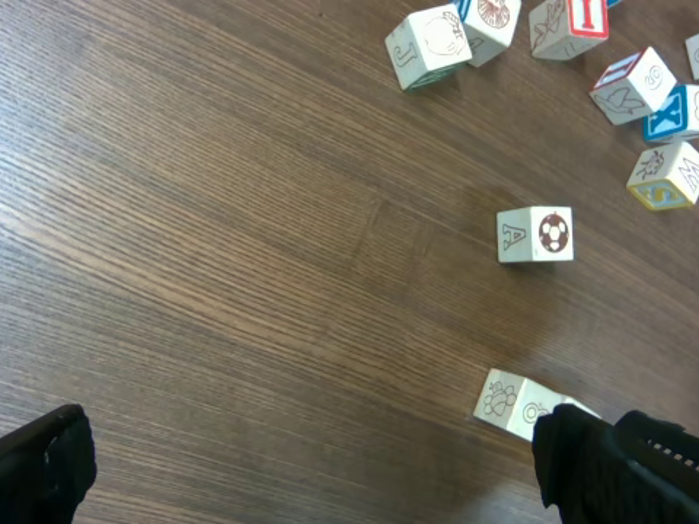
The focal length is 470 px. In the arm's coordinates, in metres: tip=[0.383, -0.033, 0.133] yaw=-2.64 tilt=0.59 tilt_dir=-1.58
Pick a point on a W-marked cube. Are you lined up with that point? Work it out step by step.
W-marked cube: pixel (672, 169)
Spot straight below the gripper: (226, 346)
Error right in the picture: about 0.271 m
Error up in the picture: about 0.106 m
Picture right, in the arm's axes = (cos(yaw), sin(yaw)) = (cos(-2.64), sin(-2.64)) = (-0.877, -0.481)
Picture up, in the arm's axes = (-sin(yaw), cos(yaw)) = (0.481, -0.877)
Move = error right * picture right + error up * picture up = 0.271 * (-0.877, -0.481) + 0.106 * (0.481, -0.877) = (-0.187, -0.223) m
Goal = tip + move = (0.383, -0.033) + (-0.187, -0.223) = (0.196, -0.256) m
Distance to move = sqrt((-0.187)^2 + (-0.223)^2) = 0.291 m
Lined up (within 0.02 m)? 0.291 >= 0.02, so no
